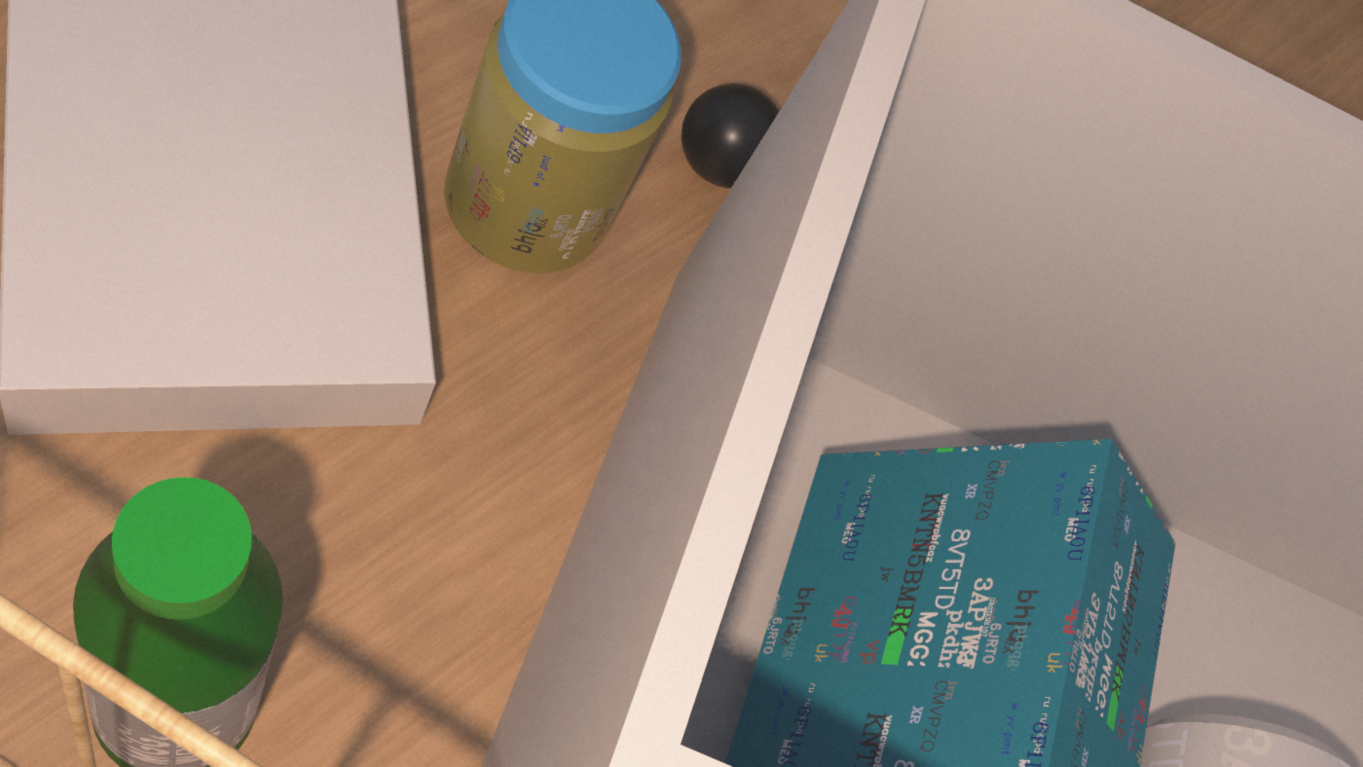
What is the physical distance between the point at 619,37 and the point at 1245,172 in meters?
0.204

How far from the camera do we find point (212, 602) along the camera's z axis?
334 mm

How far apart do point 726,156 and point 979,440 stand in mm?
155

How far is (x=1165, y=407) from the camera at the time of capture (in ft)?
1.797

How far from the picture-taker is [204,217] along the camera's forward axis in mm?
501

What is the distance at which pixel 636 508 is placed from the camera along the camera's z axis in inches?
15.86

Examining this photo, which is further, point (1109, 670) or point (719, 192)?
point (719, 192)

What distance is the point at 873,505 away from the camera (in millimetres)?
503

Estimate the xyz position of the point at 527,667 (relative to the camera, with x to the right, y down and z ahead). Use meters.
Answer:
(-0.051, 0.094, 0.489)

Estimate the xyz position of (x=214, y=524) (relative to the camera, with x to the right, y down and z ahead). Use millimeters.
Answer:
(-107, 32, 337)

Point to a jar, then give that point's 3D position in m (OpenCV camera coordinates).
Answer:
[559,127], at (-0.041, -0.086, 0.491)

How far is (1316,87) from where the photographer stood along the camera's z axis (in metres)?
0.768

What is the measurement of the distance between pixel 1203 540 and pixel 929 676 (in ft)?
0.723

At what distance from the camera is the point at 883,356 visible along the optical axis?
578mm

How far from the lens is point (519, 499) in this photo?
1.752 ft

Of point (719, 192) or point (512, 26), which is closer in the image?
point (512, 26)

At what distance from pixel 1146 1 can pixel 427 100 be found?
385 millimetres

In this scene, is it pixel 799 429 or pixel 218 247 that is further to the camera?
pixel 799 429
